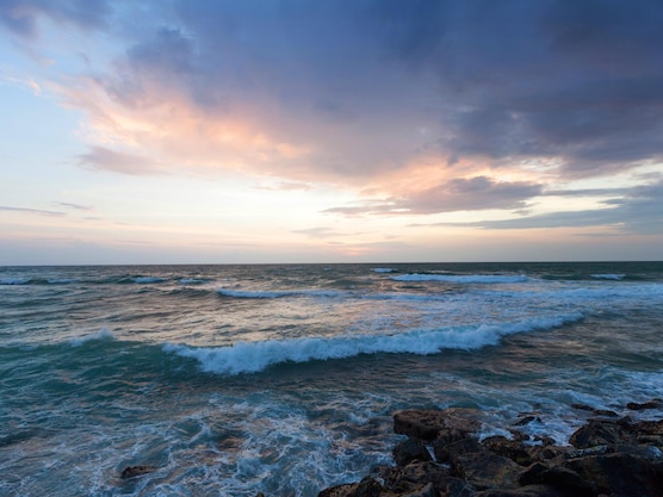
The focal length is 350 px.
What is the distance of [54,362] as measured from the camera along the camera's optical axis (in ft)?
36.6

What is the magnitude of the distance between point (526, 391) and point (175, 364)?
33.4 ft

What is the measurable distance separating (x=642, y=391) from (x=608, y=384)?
2.20ft

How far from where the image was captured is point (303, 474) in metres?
5.47

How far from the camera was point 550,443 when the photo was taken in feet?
19.9

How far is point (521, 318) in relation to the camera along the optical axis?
18127mm

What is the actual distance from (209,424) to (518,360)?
31.7 feet

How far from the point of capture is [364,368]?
1082 centimetres

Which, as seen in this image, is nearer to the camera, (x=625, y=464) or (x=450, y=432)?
(x=625, y=464)

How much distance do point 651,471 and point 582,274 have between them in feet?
210

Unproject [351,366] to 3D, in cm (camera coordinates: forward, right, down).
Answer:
(1109, 61, 376)

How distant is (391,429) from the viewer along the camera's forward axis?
6.86 meters

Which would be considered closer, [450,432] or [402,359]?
[450,432]

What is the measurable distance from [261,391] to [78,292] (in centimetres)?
3034

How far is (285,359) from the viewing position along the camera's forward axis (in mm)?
11684

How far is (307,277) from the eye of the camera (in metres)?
55.9

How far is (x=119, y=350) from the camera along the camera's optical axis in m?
12.5

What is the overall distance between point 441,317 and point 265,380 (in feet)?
38.8

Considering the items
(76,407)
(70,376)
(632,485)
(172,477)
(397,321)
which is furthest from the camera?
(397,321)

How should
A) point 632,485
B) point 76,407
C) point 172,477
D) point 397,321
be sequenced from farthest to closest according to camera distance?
point 397,321 → point 76,407 → point 172,477 → point 632,485

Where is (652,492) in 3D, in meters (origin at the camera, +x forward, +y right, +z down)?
(4.30, 3.86, 2.95)

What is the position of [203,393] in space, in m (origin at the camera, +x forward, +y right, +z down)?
(9.01, -3.34, 3.80)

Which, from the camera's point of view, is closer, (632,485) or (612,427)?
(632,485)
